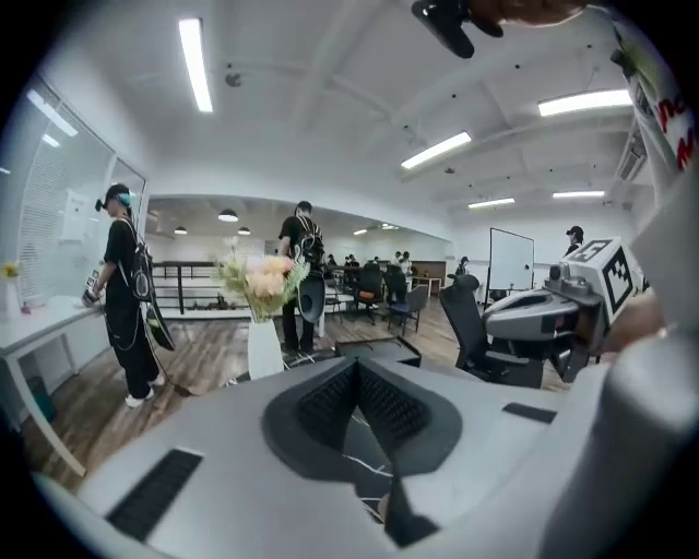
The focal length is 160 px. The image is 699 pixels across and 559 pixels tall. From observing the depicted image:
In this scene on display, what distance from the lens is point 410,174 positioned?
3.679 meters

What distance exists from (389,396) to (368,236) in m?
5.566

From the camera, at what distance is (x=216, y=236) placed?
11.633 feet

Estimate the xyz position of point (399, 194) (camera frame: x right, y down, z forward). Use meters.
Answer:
(1.196, -2.121, 3.892)

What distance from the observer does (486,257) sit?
4.125m

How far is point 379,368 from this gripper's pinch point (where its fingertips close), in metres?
0.018

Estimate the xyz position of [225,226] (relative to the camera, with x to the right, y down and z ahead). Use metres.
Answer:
(-3.347, -1.343, 3.623)

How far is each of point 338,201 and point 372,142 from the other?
146.8 centimetres

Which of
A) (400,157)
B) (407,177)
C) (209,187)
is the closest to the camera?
(209,187)

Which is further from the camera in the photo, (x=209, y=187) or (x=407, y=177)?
(x=407, y=177)

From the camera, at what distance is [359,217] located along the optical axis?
3.575 metres

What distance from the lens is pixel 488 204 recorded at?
3328 mm

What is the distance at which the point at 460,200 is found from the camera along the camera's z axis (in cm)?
431.0

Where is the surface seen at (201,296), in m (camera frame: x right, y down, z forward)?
(-2.797, 0.355, 2.419)

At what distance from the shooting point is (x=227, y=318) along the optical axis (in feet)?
8.039

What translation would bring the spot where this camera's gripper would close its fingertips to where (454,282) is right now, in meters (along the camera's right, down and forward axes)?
(0.785, -0.015, 1.051)

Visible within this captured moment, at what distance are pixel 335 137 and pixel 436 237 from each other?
13.238 feet

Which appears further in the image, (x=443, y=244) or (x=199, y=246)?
(x=443, y=244)

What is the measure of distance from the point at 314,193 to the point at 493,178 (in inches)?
170.46

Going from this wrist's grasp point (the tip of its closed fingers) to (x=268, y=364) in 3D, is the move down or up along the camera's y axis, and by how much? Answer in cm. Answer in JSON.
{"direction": "down", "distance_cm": 11.8}

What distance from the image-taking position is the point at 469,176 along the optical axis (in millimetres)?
3230

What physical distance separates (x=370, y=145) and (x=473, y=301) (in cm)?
352.2

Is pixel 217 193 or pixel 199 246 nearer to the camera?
pixel 217 193

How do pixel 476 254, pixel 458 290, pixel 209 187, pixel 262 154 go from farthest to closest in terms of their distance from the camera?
pixel 476 254, pixel 262 154, pixel 209 187, pixel 458 290

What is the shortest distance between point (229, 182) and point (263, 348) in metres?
3.249

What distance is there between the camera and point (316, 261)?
163.7cm

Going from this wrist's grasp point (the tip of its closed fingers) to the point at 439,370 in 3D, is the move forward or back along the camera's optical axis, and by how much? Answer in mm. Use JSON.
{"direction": "forward", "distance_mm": 360}
